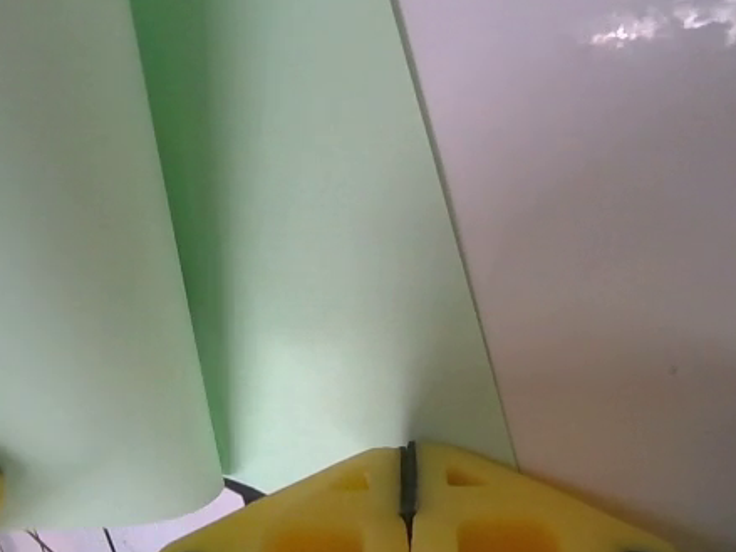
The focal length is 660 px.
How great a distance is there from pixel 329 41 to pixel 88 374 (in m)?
0.06

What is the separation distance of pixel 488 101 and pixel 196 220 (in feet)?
0.21

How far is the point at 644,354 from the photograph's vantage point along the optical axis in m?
0.07

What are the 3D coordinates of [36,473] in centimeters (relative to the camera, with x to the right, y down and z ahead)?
(-4.9, 2.9, 10.1)

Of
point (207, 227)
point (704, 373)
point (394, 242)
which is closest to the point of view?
point (704, 373)

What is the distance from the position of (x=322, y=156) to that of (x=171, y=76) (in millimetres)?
33

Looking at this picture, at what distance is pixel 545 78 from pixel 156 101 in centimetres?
7.0

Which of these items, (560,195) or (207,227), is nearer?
(560,195)

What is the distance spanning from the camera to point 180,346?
4.16 inches

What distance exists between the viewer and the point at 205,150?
0.10 meters

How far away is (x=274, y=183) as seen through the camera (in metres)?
0.10

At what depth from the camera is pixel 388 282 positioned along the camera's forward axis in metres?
0.09

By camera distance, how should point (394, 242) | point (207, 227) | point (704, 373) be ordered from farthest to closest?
point (207, 227) > point (394, 242) > point (704, 373)

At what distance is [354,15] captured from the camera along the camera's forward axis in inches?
2.88

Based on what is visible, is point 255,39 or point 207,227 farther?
point 207,227

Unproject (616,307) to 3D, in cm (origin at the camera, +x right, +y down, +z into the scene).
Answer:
(2.5, 0.3, 6.5)

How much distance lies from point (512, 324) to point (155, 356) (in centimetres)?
5.5

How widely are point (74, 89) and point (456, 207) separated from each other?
4.8 cm

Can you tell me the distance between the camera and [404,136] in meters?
0.07

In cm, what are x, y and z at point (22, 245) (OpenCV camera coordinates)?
(-4.3, -0.4, 8.4)

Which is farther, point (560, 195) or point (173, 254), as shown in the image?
point (173, 254)

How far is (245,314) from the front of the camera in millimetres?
114

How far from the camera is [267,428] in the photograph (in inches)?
4.87
